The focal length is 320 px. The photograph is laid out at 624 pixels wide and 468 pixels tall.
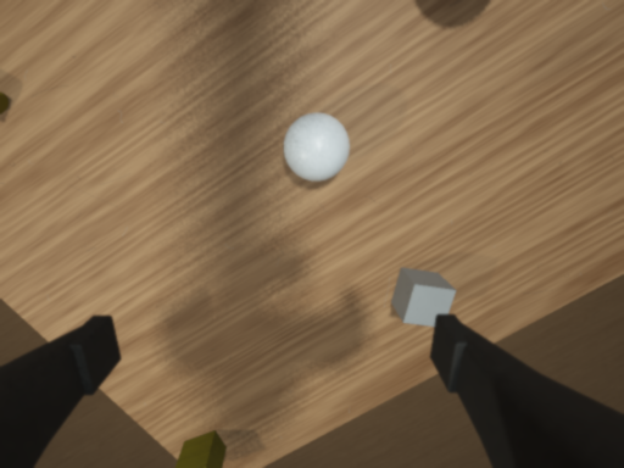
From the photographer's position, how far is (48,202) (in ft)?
0.758

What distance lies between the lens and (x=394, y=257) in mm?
261

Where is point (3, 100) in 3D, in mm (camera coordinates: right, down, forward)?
(-195, -84, 204)

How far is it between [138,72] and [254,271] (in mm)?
157

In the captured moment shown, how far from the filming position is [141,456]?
46.98 inches

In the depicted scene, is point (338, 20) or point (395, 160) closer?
point (338, 20)

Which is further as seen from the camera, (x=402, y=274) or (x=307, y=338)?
(x=307, y=338)

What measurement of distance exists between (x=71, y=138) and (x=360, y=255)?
221 mm

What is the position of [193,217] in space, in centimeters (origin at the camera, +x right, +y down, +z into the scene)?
(-8.9, -1.2, 24.1)

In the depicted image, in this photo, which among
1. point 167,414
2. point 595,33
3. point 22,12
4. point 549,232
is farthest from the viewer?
point 167,414

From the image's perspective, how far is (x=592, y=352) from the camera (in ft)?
3.861

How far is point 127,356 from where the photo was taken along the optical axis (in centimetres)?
27.3

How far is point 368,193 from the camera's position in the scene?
0.243m

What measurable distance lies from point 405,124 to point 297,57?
0.284 feet

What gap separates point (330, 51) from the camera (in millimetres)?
213

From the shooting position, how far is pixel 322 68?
216 mm

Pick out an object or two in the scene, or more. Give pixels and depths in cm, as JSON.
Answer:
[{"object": "ball", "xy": [316, 146], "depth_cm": 18.9}, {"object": "block", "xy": [202, 452], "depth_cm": 28.4}, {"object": "cube", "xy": [422, 296], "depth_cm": 23.6}]

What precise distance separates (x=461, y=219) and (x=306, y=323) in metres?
0.151
